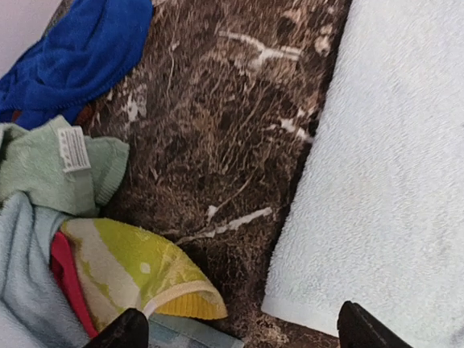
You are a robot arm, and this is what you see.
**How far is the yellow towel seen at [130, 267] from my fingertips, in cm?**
Approximately 11.6 centimeters.

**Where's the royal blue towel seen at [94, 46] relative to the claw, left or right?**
Should be left.

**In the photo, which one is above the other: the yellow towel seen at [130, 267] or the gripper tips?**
The yellow towel seen at [130, 267] appears above the gripper tips in the photo.

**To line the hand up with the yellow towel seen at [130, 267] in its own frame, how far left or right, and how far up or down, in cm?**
It's 7.8 centimeters left and 4.4 centimeters down.

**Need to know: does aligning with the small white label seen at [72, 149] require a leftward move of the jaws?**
Yes

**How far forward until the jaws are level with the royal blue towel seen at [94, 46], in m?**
Approximately 0.172 meters.

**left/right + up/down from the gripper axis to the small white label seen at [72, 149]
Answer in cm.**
It's 11.1 centimeters left and 3.8 centimeters up.

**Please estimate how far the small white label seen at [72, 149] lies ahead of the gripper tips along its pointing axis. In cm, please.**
9.0 centimeters along the approach axis.

